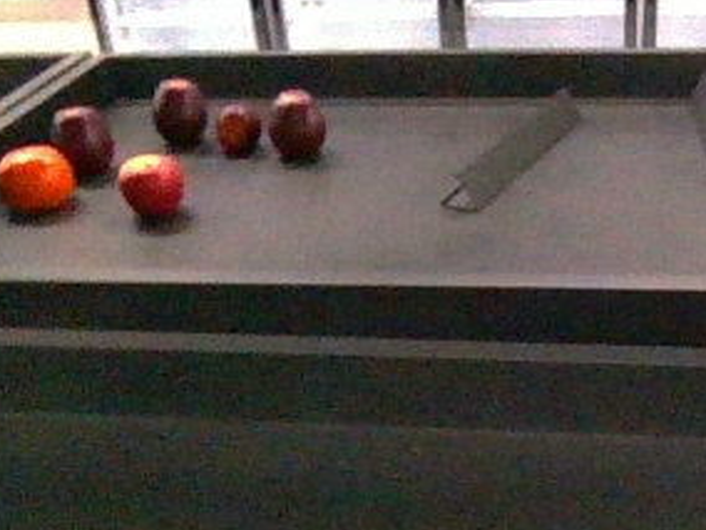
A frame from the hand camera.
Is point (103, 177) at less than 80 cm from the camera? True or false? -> False
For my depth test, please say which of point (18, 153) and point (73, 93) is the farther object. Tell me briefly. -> Point (73, 93) is the more distant one.
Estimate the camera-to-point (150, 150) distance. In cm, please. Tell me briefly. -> Estimated at 144 cm.
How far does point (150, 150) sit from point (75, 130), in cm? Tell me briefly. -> Roughly 11 cm.
